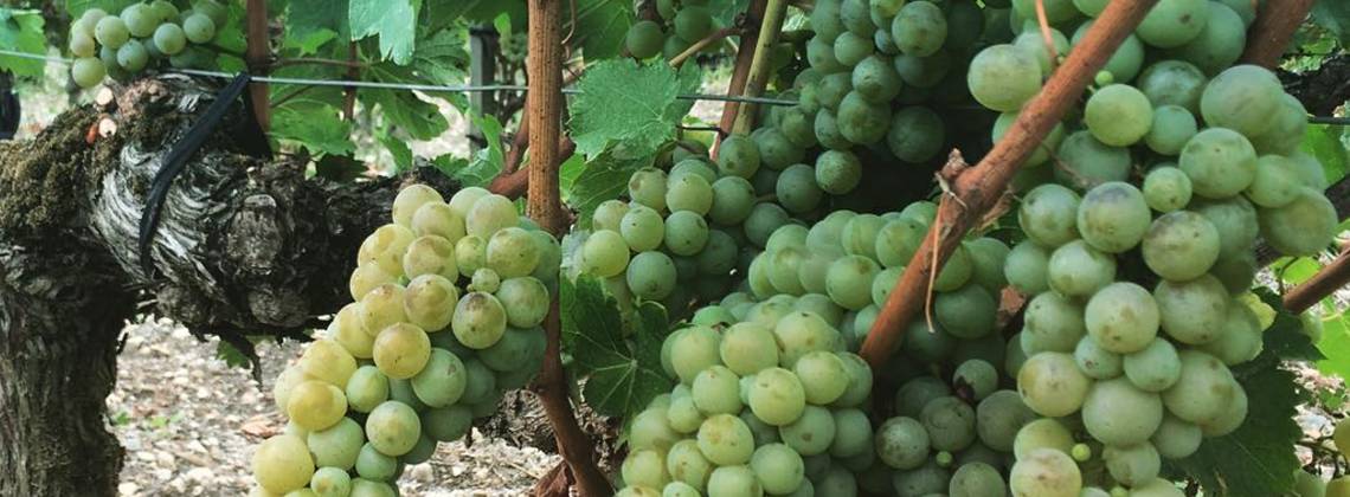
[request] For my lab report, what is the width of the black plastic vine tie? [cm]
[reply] 0.9 cm
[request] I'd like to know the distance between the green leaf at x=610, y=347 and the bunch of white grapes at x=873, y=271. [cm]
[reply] 9.5 cm
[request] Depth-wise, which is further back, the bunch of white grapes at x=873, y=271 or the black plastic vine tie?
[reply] the black plastic vine tie
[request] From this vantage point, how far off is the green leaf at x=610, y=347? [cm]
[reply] 54.6 cm
